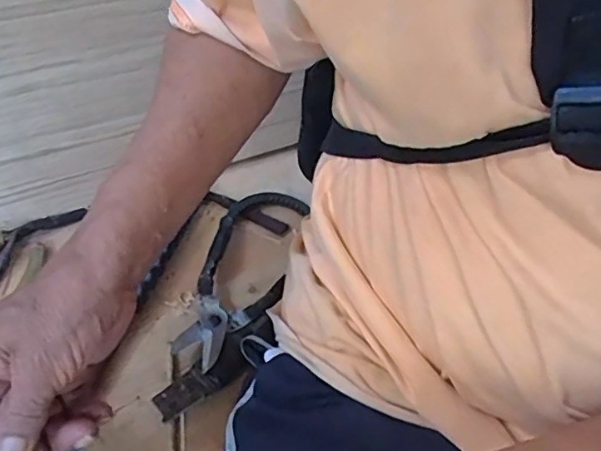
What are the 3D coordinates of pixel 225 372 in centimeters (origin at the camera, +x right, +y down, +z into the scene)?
(-6.0, 11.6, 43.9)

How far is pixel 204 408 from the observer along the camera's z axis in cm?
42.1

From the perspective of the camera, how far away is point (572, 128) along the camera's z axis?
0.686ft

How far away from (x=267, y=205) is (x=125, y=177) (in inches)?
10.68

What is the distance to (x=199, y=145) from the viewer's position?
1.102 feet

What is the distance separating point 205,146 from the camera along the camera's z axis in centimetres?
34.0

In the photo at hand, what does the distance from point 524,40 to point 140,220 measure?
20.7cm

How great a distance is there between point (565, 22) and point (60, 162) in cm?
43.3

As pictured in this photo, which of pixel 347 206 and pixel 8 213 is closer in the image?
pixel 347 206

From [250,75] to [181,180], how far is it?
0.081 metres

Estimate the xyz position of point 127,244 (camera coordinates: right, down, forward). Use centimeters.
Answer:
(-9.5, 1.0, 30.0)

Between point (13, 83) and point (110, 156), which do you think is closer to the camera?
point (13, 83)

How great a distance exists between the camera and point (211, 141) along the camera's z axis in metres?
0.344

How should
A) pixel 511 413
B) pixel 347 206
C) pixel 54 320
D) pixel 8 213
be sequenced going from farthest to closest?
pixel 8 213, pixel 347 206, pixel 511 413, pixel 54 320

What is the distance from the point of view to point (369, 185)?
1.067 ft

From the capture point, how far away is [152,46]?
508 mm

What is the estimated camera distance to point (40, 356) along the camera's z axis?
0.269 m

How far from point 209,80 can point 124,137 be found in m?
0.214

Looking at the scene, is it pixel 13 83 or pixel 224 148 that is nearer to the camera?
pixel 224 148

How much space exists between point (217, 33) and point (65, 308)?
0.187 metres

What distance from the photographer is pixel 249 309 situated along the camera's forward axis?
0.478m

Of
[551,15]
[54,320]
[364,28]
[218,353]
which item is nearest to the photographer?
[551,15]

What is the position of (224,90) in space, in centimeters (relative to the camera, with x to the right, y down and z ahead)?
(-4.7, -8.3, 34.1)
